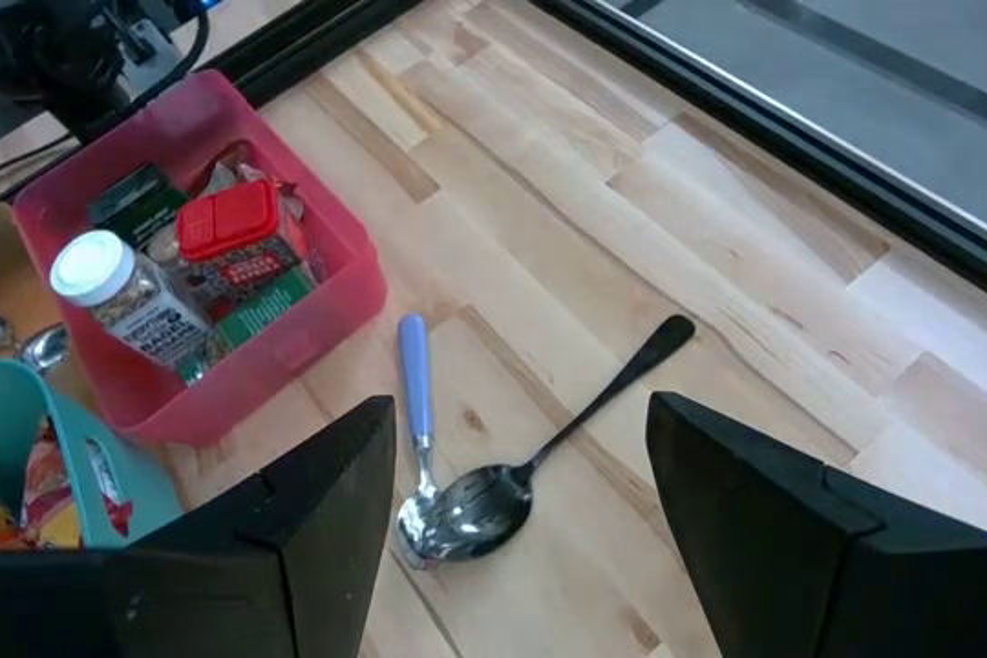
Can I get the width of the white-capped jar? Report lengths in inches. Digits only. 1.9
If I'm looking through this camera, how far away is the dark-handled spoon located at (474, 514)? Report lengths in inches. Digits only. 12.7
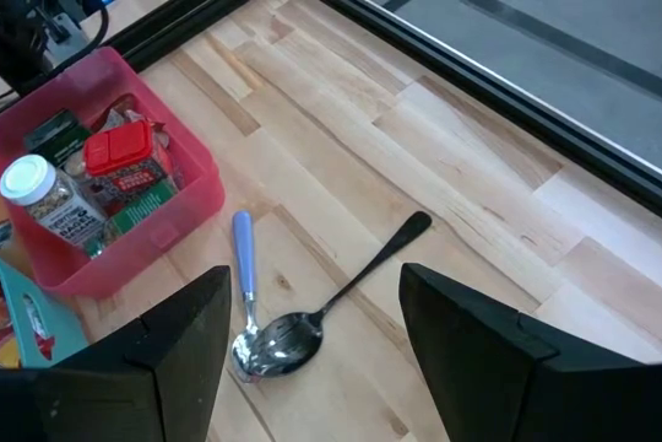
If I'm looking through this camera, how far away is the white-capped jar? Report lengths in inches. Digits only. 13.2
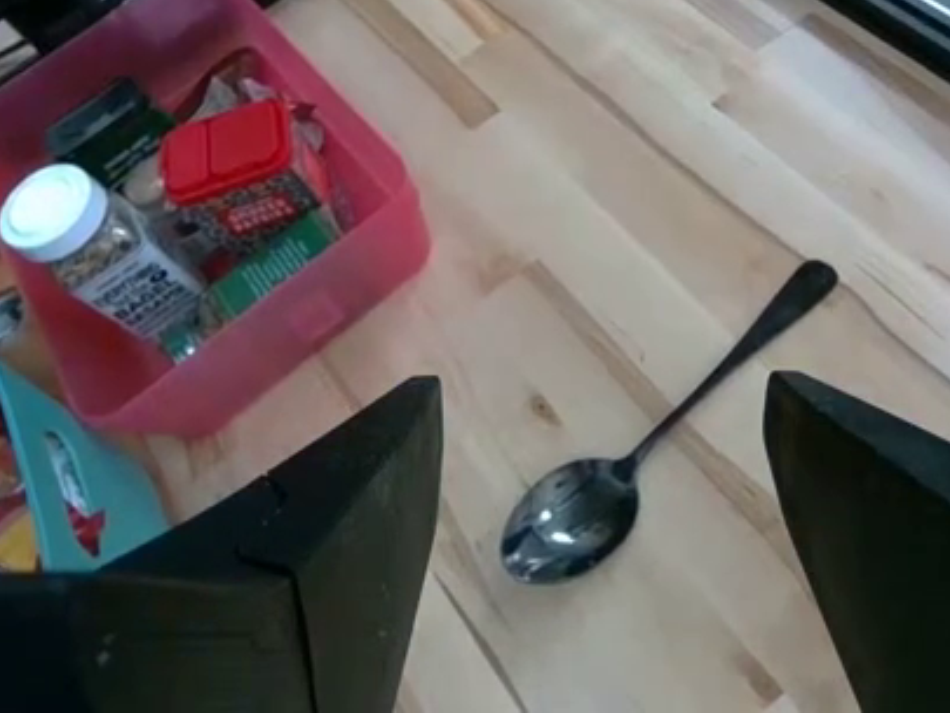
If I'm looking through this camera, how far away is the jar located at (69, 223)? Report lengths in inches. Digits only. 13.2
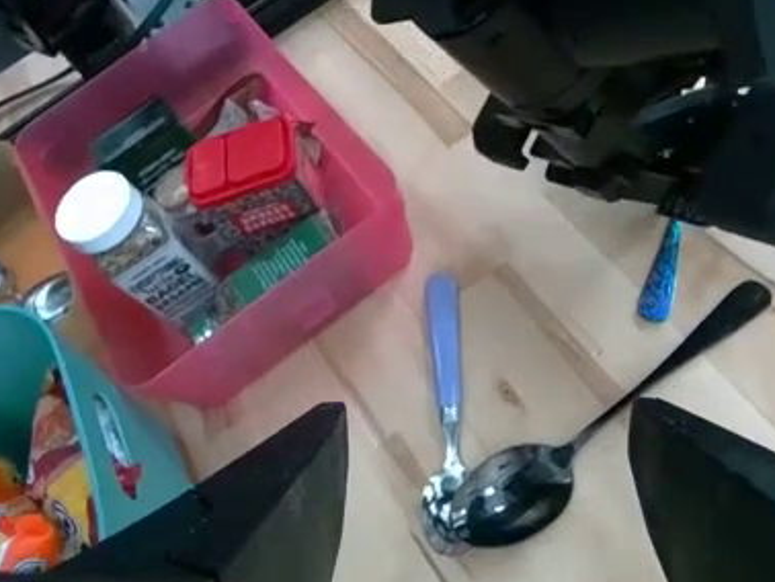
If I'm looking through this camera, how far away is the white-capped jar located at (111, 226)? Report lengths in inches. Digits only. 13.7
